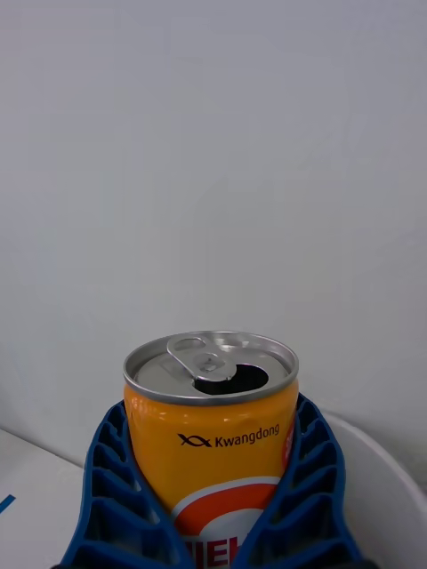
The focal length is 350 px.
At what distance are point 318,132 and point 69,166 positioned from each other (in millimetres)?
215

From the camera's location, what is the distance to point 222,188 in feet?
0.817

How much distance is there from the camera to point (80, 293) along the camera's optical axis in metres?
0.384

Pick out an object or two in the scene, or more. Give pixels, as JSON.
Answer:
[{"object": "can", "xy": [211, 428]}]

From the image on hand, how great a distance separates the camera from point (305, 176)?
0.220 m

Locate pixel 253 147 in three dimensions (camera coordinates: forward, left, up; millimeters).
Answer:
(226, -27, 90)

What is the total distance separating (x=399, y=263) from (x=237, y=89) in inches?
5.83

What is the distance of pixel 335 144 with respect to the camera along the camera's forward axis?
0.204 m

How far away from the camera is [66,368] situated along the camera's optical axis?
465 mm

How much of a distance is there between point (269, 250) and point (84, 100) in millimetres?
185

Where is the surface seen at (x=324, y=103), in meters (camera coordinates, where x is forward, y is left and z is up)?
(0.199, -0.064, 0.104)

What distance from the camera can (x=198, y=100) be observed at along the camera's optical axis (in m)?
0.229

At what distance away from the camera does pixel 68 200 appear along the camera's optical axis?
12.94 inches

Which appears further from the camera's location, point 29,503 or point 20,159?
point 29,503

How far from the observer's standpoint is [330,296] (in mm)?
246

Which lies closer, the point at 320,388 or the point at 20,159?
the point at 320,388

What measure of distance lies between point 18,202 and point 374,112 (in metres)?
0.344

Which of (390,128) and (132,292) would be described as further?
(132,292)
